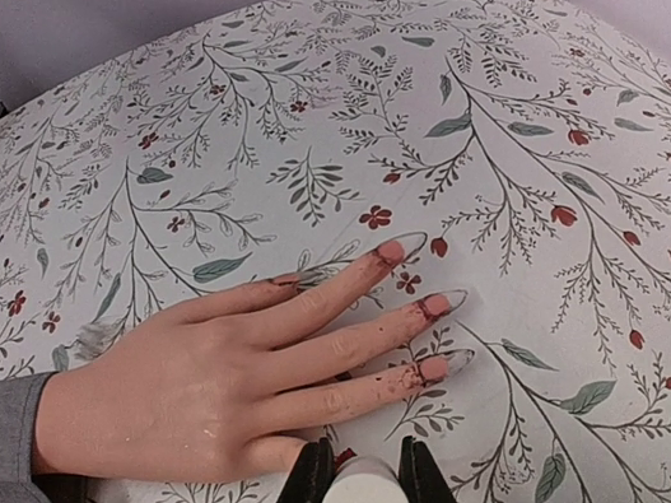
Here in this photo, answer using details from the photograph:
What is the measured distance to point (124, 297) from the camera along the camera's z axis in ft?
0.76

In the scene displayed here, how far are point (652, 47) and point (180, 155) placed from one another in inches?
18.05

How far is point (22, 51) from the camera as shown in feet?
1.47

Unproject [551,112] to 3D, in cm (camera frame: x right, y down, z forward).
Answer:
(15.1, -9.7, 26.7)

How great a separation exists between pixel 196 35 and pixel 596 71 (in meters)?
0.42

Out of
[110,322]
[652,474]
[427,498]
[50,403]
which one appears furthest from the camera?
[110,322]

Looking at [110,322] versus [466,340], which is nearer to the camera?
[466,340]

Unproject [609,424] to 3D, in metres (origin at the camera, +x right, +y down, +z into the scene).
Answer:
(0.115, 0.075, 0.148)

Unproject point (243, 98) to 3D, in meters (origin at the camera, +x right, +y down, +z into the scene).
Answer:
(-0.076, -0.124, 0.334)

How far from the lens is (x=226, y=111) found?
1.068 feet

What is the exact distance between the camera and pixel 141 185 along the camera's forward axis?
0.950 feet

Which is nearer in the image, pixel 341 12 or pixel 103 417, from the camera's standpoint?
pixel 103 417

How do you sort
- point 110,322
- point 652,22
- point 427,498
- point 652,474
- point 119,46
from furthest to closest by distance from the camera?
point 119,46, point 652,22, point 110,322, point 652,474, point 427,498

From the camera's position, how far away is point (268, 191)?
262 millimetres

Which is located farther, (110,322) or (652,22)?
(652,22)

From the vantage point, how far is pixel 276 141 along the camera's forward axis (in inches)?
11.43

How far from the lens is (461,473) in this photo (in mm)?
152

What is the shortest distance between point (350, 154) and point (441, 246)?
0.296ft

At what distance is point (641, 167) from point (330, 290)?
21.4 centimetres

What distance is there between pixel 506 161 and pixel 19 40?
614 mm

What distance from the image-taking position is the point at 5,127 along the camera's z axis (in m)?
0.42

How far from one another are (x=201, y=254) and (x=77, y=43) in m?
0.46

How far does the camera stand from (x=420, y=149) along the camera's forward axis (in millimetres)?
263
